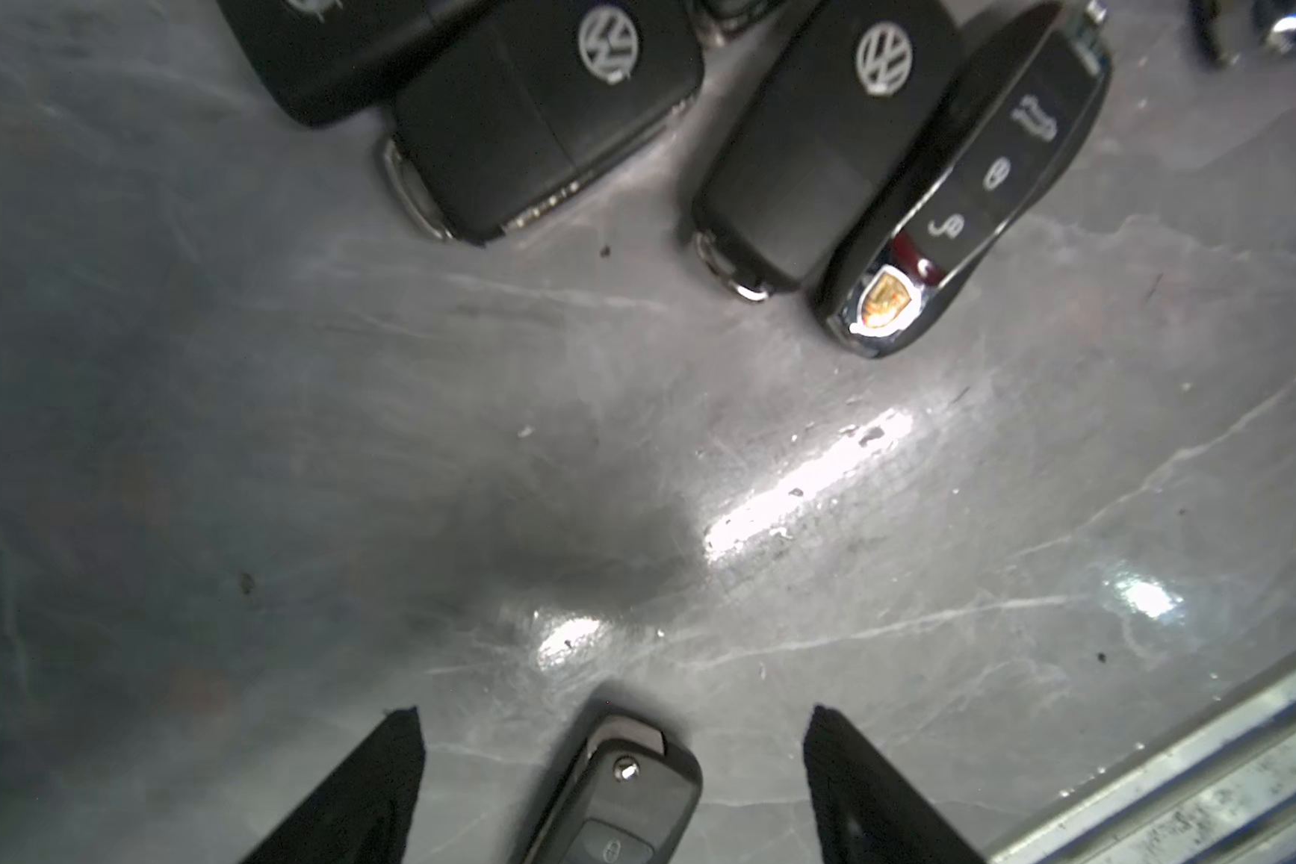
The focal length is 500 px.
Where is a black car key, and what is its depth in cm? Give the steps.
Location: (859, 79)
Endpoints: (756, 96), (887, 180)
Size in the image = sqrt((887 - 756)^2 + (180 - 96)^2) = 156 px
Physical size: about 3.3 cm
Depth = focal length * physical size / size in the image = 500 * 3.3 / 156 = 10.6 cm
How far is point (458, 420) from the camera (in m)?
0.126
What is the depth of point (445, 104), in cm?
10.0
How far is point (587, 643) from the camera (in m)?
0.138
